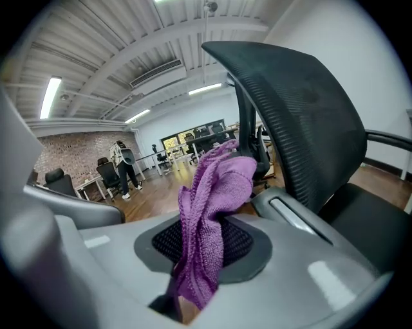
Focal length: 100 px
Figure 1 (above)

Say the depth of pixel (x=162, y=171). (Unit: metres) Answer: 3.49 m
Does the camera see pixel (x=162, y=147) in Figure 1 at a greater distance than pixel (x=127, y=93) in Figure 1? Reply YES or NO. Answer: YES
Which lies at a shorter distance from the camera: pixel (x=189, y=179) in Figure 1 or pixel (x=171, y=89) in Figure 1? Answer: pixel (x=189, y=179) in Figure 1
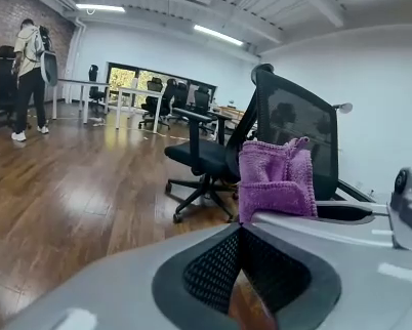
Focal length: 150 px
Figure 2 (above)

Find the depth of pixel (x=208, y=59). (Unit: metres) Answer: 4.14 m
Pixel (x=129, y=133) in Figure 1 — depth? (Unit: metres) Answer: 4.22 m
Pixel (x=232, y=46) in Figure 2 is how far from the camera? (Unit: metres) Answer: 3.67 m
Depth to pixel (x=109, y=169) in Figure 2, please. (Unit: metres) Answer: 1.49 m
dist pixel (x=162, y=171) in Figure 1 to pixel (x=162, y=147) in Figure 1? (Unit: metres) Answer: 1.86 m
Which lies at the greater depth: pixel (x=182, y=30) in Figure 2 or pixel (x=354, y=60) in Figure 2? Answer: pixel (x=182, y=30) in Figure 2
